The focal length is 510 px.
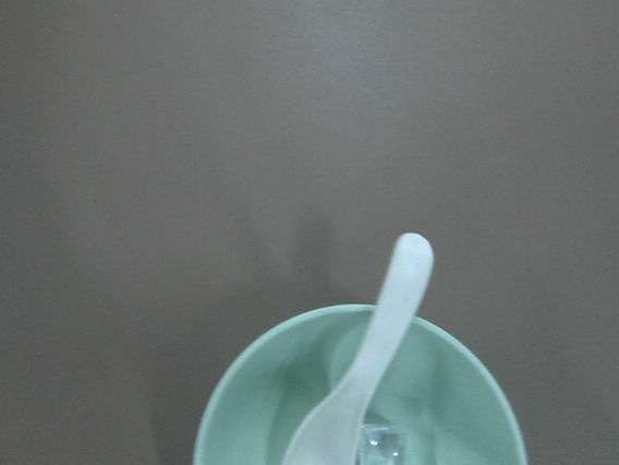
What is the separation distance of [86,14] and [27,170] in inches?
3.92

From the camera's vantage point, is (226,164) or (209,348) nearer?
(209,348)

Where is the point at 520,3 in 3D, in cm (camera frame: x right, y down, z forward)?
(12.9, -14.0, 30.8)

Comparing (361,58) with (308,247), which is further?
(361,58)

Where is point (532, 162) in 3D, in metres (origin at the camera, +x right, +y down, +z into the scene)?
(0.128, -0.040, 0.288)

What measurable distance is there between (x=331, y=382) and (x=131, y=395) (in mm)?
104

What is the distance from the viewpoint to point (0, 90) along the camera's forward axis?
0.967ft

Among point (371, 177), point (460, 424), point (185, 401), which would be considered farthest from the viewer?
point (371, 177)

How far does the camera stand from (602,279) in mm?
274

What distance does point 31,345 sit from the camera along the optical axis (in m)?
0.266

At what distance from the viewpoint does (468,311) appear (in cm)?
27.0

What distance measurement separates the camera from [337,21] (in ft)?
1.001

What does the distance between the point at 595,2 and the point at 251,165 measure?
0.234m

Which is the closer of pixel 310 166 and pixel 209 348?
pixel 209 348

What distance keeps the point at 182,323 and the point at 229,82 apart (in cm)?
13.9

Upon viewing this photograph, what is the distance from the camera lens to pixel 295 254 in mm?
276

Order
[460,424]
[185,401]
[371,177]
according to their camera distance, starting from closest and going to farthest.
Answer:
1. [460,424]
2. [185,401]
3. [371,177]

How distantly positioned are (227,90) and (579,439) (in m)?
0.269

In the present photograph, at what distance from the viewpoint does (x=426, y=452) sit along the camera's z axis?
9.42 inches

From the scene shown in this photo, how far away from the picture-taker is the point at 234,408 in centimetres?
21.7

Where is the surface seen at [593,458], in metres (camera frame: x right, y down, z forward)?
(0.146, 0.117, 0.255)

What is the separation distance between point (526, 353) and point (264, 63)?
0.219 m

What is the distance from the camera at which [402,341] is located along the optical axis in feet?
0.758
